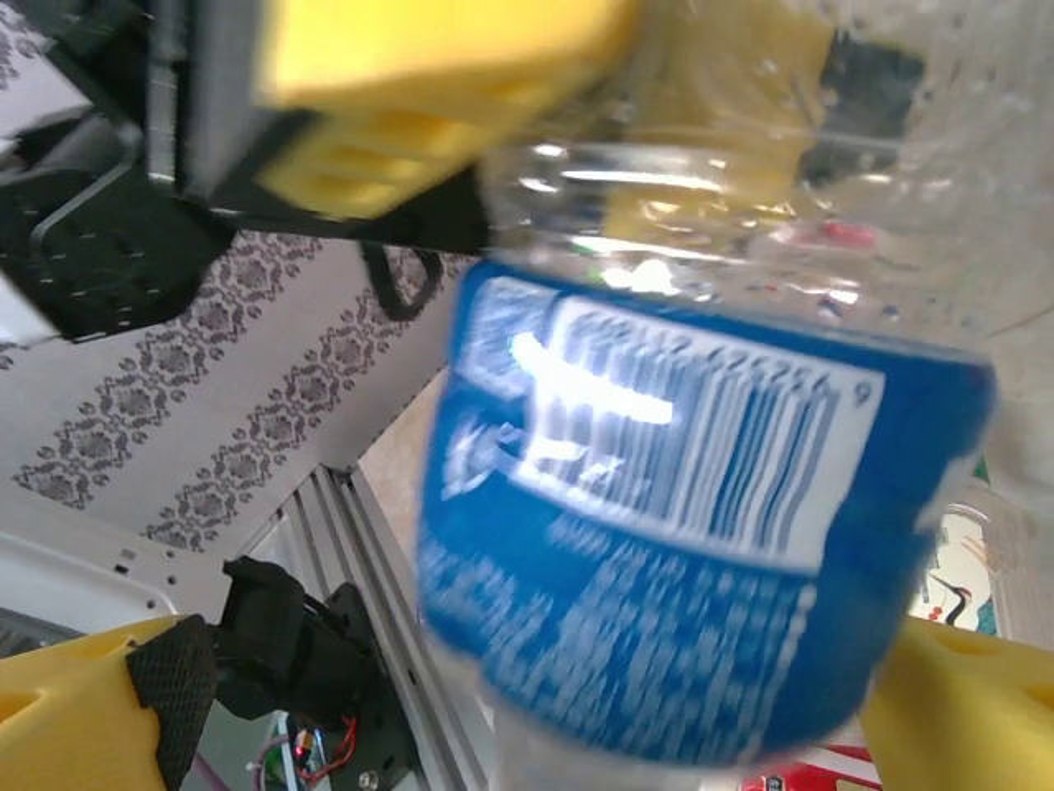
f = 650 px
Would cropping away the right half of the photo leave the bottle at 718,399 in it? No.
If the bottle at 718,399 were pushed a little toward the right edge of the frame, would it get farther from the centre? Yes.
